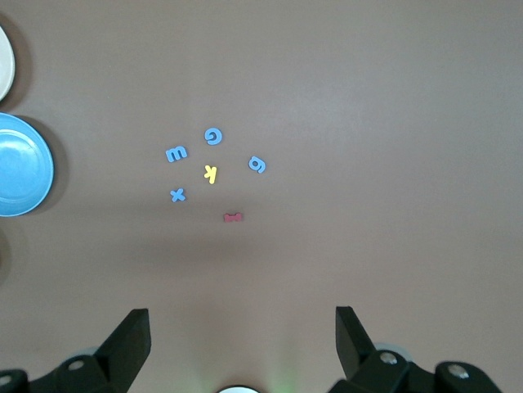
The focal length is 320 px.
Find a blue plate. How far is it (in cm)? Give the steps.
Position in the image: (26, 159)
Edges: (26, 123), (26, 212)
Size in the image = 212 − 123 = 89 px
Physical size ≈ 17.1 cm
Distance from the camera = focal length × physical size ÷ size in the image = 320 × 17.1 ÷ 89 = 61.5 cm
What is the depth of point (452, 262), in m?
0.652
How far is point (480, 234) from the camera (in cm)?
64.2
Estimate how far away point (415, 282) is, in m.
0.660
